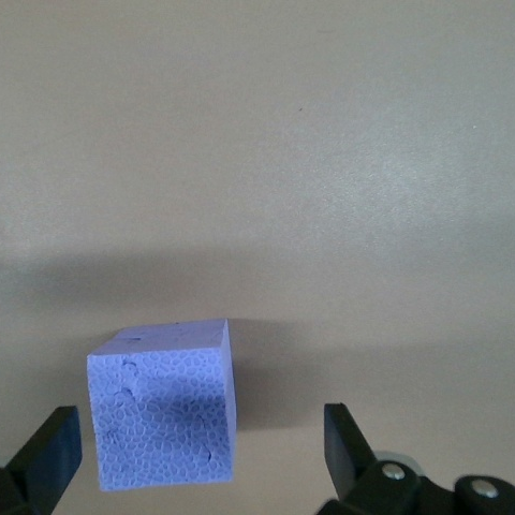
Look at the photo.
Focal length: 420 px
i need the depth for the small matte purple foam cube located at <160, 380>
About 17.8 centimetres from the camera.
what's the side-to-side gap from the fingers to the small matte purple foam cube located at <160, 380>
Just about 1.9 centimetres left.
